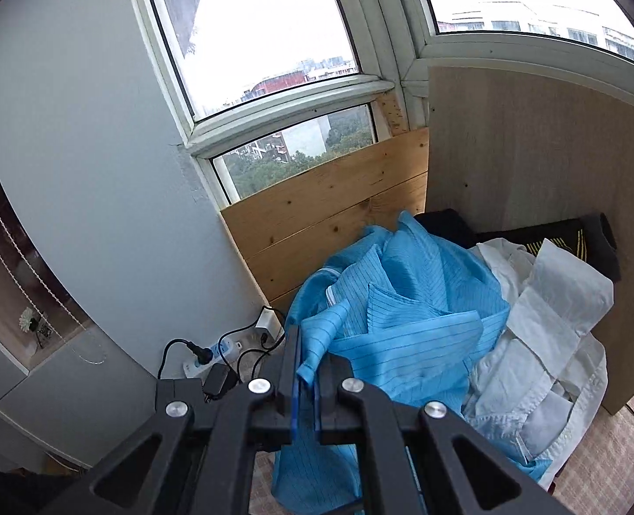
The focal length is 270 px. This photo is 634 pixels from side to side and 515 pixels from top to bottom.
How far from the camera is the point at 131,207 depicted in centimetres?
32.3

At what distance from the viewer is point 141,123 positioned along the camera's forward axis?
280mm

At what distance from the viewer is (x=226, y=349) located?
1.574ft

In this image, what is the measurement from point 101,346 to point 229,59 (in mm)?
584

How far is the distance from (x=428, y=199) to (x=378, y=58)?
12.22 inches

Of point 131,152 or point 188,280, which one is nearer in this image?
point 131,152

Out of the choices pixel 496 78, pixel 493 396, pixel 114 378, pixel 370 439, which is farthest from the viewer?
pixel 114 378

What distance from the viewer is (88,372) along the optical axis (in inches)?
14.60

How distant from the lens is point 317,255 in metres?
0.478

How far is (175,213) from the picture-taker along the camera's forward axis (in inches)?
14.38

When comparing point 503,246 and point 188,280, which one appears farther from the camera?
point 188,280

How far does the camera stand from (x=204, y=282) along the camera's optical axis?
43.9 centimetres

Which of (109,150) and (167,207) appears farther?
(167,207)

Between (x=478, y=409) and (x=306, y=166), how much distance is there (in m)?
0.495

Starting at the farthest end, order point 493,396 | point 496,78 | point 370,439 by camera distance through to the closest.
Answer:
point 496,78 > point 493,396 > point 370,439

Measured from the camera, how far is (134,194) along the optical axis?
31.7 cm

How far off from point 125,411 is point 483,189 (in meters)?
0.893

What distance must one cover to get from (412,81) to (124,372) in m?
0.842

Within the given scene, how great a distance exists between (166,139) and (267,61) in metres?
0.238

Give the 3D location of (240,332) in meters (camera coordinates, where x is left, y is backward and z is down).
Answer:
(0.156, -0.522, 0.155)

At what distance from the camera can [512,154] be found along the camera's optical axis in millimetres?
296

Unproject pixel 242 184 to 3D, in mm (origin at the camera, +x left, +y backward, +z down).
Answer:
(133, -462, -132)

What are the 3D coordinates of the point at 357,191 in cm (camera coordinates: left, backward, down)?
(-7.3, -47.3, -11.9)
